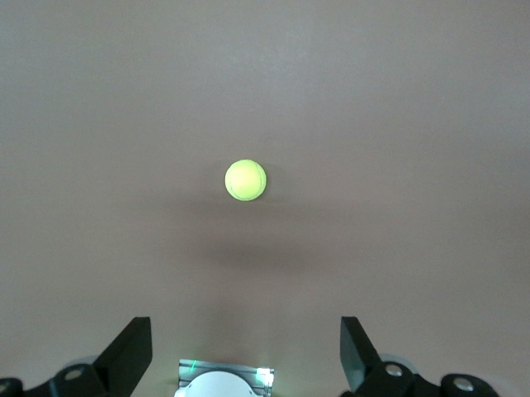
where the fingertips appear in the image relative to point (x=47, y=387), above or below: above
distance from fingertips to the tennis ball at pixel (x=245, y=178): 352 millimeters
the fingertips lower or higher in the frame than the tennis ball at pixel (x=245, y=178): lower
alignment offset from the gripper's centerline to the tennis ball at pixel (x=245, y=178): left 25 millimeters; up 70 millimeters
